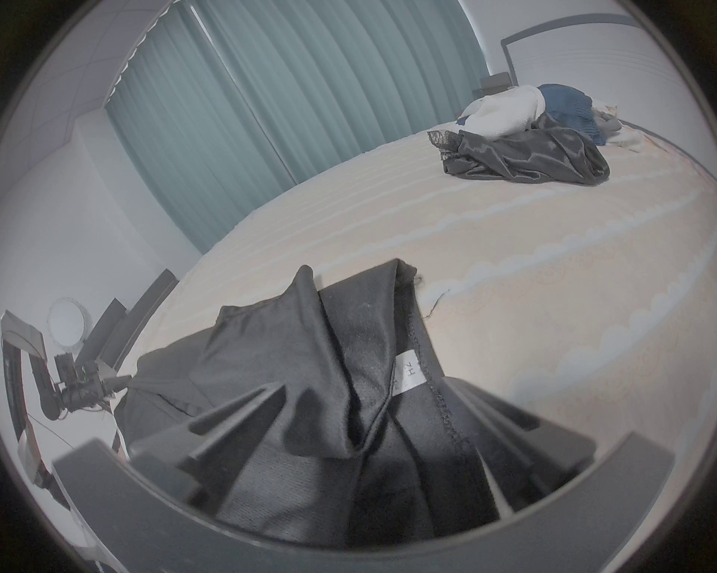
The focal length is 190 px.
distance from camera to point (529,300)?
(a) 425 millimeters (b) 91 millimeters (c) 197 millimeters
(b) 91 millimeters

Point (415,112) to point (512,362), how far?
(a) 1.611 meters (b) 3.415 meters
(a) 1.611 meters

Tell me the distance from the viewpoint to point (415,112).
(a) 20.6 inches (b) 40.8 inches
(b) 40.8 inches

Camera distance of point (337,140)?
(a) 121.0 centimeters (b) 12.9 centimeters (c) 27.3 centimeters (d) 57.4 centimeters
(a) 121.0 centimeters

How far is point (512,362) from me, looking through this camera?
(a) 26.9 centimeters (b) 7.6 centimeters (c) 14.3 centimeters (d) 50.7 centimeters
(b) 7.6 centimeters

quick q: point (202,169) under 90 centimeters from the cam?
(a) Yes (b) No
(b) No

